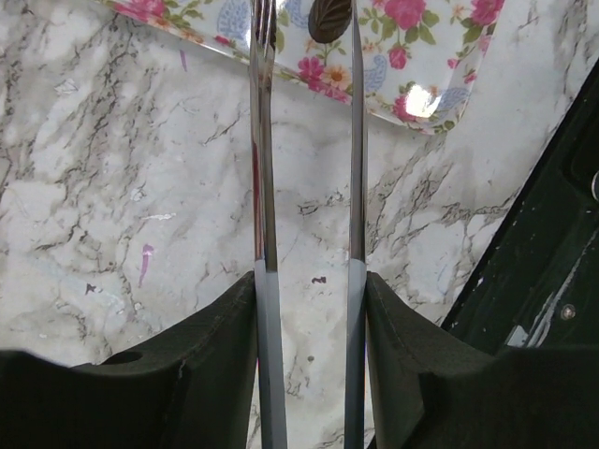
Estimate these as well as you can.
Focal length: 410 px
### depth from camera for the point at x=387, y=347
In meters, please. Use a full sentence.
The range from the camera to the point at x=387, y=347 is 0.082 m.

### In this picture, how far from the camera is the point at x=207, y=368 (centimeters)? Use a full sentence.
The point at x=207, y=368 appears at a camera distance of 7.5 cm.

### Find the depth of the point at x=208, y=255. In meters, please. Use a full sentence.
The distance from the camera to the point at x=208, y=255 is 0.254 m.

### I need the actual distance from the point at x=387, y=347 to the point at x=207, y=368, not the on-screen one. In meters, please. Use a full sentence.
The vector from the point at x=387, y=347 to the point at x=207, y=368 has a length of 0.035 m.

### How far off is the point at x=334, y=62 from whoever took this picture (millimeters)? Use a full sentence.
From the viewpoint of this photo, the point at x=334, y=62 is 247 mm away.

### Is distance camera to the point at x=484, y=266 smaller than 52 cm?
Yes.

